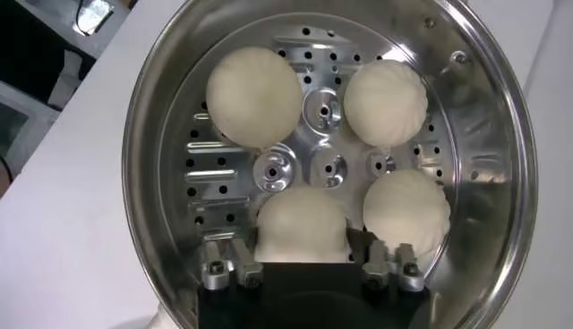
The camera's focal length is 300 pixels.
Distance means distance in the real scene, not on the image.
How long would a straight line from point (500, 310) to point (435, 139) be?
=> 15.6 cm.
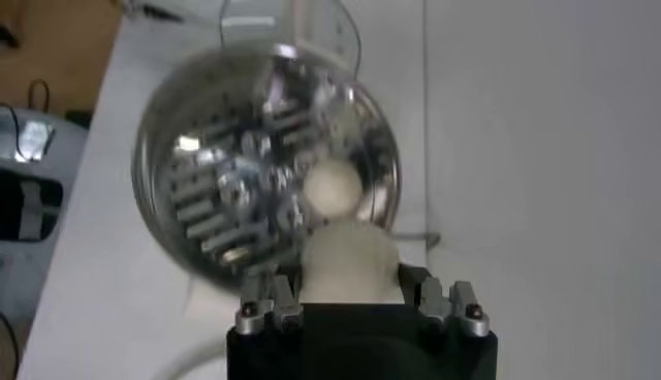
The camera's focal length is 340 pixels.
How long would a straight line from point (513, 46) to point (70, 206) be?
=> 99.2 cm.
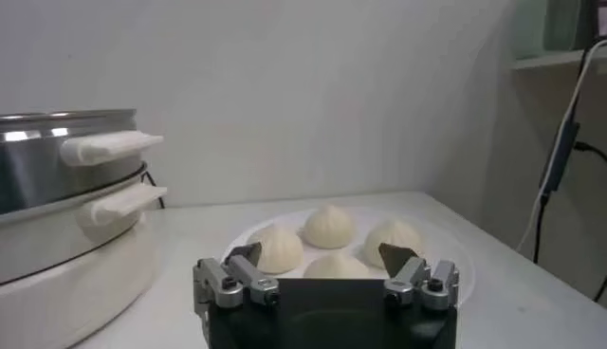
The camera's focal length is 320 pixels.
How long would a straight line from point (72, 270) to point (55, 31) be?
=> 52.8 cm.
